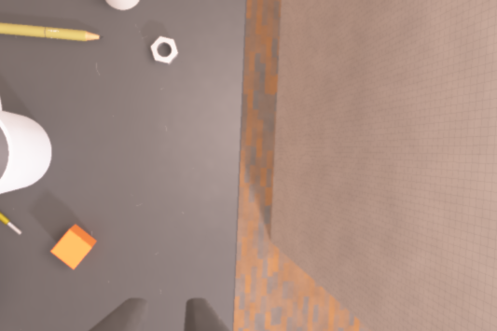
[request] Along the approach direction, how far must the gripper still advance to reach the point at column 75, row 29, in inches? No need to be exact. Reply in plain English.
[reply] Around 13 inches forward.
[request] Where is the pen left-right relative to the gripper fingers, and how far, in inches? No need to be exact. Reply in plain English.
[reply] Probably 6 inches left.
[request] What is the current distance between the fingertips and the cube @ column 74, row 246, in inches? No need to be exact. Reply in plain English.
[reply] About 12 inches from the cube @ column 74, row 246.
